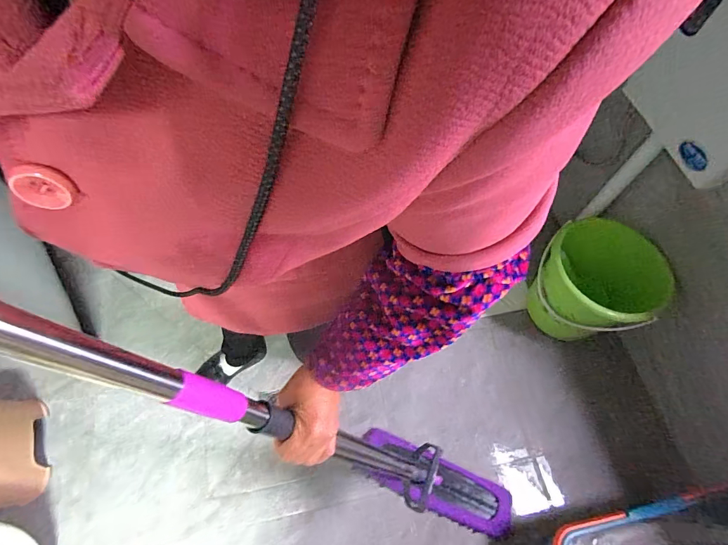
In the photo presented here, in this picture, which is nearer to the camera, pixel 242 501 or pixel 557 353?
pixel 242 501

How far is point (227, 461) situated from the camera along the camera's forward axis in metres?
1.086

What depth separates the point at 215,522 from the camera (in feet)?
3.311

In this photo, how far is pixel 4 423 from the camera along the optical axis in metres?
1.008

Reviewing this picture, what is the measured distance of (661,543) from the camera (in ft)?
3.200

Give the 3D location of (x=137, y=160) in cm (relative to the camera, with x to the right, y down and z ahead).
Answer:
(-10.9, -5.4, 18.7)

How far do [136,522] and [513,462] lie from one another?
1028mm

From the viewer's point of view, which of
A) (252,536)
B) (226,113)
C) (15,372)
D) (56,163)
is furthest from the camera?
(15,372)

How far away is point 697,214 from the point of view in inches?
37.45

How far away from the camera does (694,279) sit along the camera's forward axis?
1.032m

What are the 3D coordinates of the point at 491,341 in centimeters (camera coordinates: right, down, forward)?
(42.1, 22.7, 128.4)

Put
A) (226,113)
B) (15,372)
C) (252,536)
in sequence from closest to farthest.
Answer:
(226,113) → (252,536) → (15,372)

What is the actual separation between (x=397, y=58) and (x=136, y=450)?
4.254 ft

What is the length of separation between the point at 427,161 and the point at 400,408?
1.117 m

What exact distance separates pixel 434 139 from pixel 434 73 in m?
0.020

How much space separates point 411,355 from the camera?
0.401 m

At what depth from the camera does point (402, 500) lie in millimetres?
1074

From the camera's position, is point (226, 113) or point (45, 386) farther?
point (45, 386)

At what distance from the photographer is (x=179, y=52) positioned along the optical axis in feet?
0.411

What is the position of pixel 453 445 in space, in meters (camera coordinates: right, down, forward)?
(0.259, 0.501, 1.126)

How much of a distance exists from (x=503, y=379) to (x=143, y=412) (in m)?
1.091

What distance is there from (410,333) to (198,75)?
0.974 feet

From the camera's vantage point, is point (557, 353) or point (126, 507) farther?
point (557, 353)
